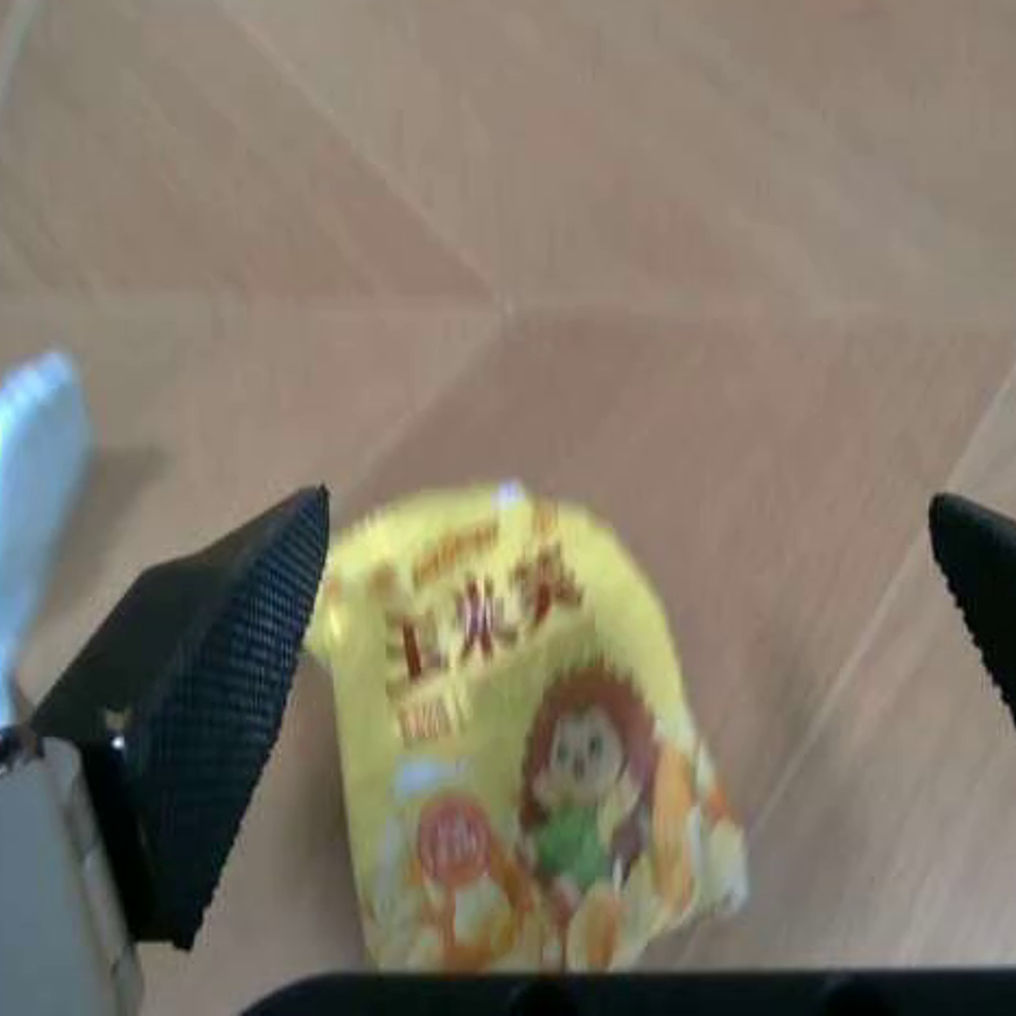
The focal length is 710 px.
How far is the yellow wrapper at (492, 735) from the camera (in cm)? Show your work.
Real size ≈ 10.0 cm
Edges: (340, 765), (687, 698)
Size in pixels = √((687 - 340)² + (765 - 698)²) = 353 px
Distance from the camera = focal length × real size / size in pixels = 710 × 10.0 / 353 = 20.1 cm
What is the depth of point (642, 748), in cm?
19.8
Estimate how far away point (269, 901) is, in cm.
18.6
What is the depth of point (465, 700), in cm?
18.9
